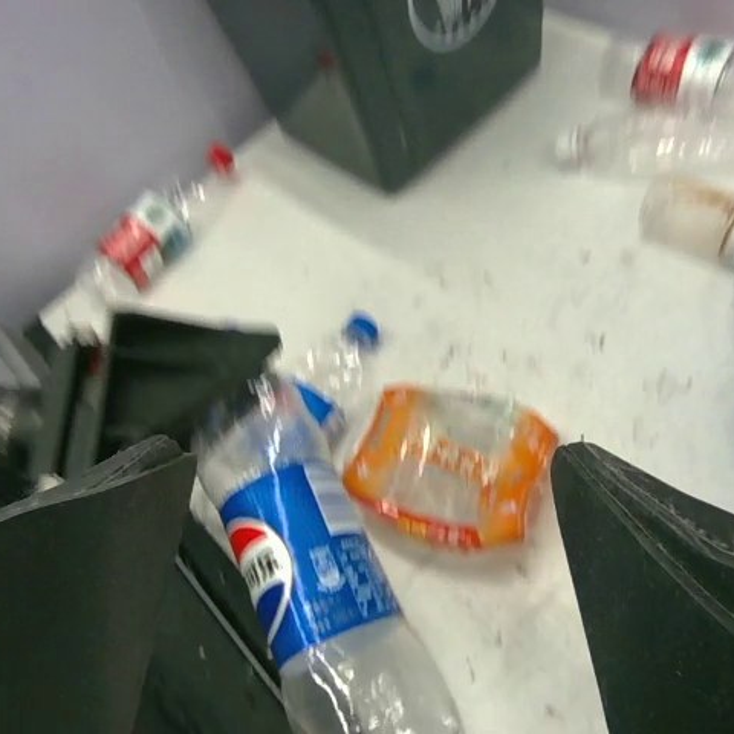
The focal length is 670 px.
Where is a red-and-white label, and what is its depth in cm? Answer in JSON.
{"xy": [685, 60], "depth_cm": 64.9}
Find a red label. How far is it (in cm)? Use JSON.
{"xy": [655, 87], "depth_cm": 66.8}
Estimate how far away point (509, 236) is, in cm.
65.8
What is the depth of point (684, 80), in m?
0.65
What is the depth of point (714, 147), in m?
0.64
